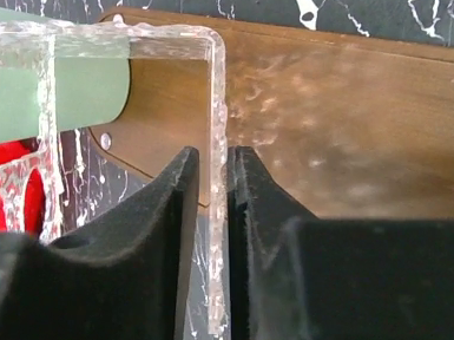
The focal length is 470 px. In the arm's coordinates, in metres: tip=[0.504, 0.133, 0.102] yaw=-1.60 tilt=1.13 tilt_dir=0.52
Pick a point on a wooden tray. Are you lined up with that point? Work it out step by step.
Wooden tray: pixel (361, 124)
Going straight down, the gripper lands at: (317, 144)
Error right in the image ≈ 0.021 m
Error up in the image ≈ 0.009 m
Image right, in the arm's axes = (cos(yaw), sin(yaw)) = (cos(-1.60), sin(-1.60)) = (-0.029, -1.000)
Image up, in the arm's axes = (-sin(yaw), cos(yaw)) = (1.000, -0.029)
Move = error right · image right + error up · image up = 0.021 · (-0.029, -1.000) + 0.009 · (1.000, -0.029) = (0.008, -0.021) m
Target = tip + move = (0.504, 0.133) + (0.008, -0.021) = (0.512, 0.112) m
Length of the move = √(0.008² + (-0.021)²) = 0.022 m
Lined up (within 0.02 m)? 0.022 ≥ 0.02, so no
